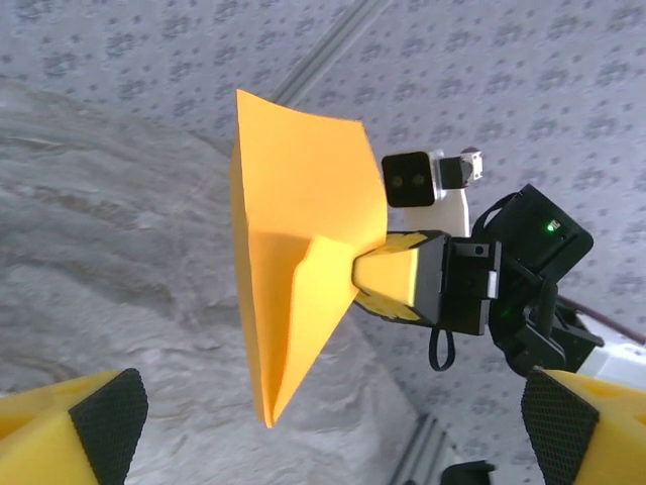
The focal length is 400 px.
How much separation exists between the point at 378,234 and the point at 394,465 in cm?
49.6

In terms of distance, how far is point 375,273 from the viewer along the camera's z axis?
230 mm

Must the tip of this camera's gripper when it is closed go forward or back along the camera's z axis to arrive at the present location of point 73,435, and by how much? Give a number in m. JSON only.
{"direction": "back", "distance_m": 0.024}

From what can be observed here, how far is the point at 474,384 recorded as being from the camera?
0.757 meters

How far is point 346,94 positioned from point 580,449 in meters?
0.855

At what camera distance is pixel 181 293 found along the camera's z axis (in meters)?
0.497

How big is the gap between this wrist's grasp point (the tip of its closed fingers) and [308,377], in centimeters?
51.3

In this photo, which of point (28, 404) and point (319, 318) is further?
point (319, 318)

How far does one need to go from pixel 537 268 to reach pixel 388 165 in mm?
153

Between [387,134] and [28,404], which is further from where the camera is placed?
[387,134]

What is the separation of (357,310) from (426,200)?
0.591m

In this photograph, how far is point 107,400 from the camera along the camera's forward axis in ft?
0.258

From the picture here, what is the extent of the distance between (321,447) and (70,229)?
15.68 inches

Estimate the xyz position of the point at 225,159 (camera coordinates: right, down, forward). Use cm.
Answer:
(-21.5, -17.6, 83.1)

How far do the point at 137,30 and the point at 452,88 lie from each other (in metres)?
0.549

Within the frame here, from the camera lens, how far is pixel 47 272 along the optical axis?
382 mm

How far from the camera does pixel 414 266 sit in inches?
9.18

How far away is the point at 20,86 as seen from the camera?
51.6cm

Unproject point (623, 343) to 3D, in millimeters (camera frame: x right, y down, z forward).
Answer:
(262, 88, 347)

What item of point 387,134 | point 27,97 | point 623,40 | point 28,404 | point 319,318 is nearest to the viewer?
point 28,404

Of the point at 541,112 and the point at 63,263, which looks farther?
the point at 541,112

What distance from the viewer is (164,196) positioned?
598mm

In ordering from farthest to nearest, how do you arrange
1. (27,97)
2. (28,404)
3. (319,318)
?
(27,97)
(319,318)
(28,404)

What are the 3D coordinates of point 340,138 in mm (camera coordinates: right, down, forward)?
(8, -68, 258)

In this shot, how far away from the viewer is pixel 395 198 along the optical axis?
0.304 meters

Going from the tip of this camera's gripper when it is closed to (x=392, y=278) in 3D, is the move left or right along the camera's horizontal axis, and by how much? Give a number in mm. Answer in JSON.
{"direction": "right", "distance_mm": 36}

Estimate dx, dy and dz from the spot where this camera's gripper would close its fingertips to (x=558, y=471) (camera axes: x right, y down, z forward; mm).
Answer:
(46, 11, -13)
